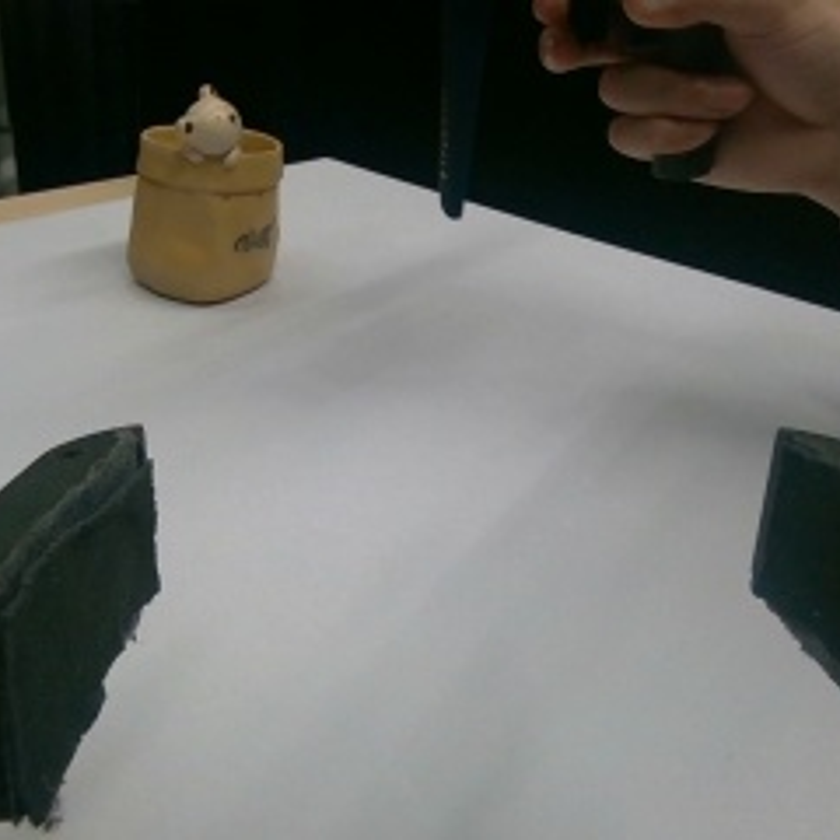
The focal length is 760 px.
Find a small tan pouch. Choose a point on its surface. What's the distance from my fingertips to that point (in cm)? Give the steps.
Where the fingertips would meet: at (453, 470), depth ~ 11.4 cm
Small tan pouch: at (204, 204), depth ~ 37.9 cm
Forward = object depth - fingertip depth = 37.9 - 11.4 = 26.5 cm
Right of the fingertips ~ -10.1 cm
Down from the fingertips ~ -11.5 cm
Straight-line distance = sqrt(forward**2 + right**2 + down**2) = sqrt(26.5**2 + (-10.1)**2 + (-11.5)**2) = 30.6 cm
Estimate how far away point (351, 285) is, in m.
0.458
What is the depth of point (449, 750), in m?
0.201
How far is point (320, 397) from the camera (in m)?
0.343
